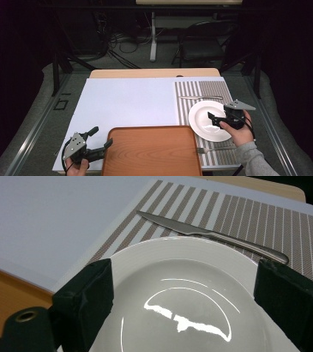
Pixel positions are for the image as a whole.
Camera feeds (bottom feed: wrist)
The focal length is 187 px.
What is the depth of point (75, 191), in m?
0.349
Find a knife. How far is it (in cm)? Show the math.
Position in the image: (209, 233)
Opposite edges: (139, 214), (288, 259)
Size in pixels = √((288 - 139)² + (259 - 214)²) = 156 px
Actual size ≈ 22.3 cm
Depth = focal length · actual size / size in pixels = 187 · 22.3 / 156 = 26.7 cm
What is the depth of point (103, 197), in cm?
33.7
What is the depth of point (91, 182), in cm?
37.1
